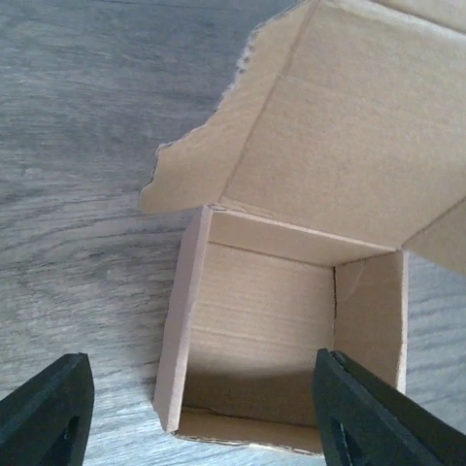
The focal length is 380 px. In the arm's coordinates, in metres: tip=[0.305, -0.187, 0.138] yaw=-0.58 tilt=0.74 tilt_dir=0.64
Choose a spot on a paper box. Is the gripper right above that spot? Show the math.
Paper box: pixel (353, 149)
Going straight down, the gripper lands at: (135, 352)
Offset right in the image ≈ 0.063 m
Offset up in the image ≈ 0.077 m
Image right, in the arm's axes = (cos(yaw), sin(yaw)) = (cos(-0.58), sin(-0.58)) = (0.836, -0.548)
Image up, in the arm's axes = (-sin(yaw), cos(yaw)) = (0.548, 0.836)
Move = offset right × image right + offset up × image up = 0.063 × (0.836, -0.548) + 0.077 × (0.548, 0.836) = (0.095, 0.030) m
Goal = tip + move = (0.305, -0.187) + (0.095, 0.030) = (0.400, -0.157) m
Length of the move = √(0.095² + 0.030²) = 0.100 m
Lined up (within 0.02 m)? 0.100 ≥ 0.02, so no
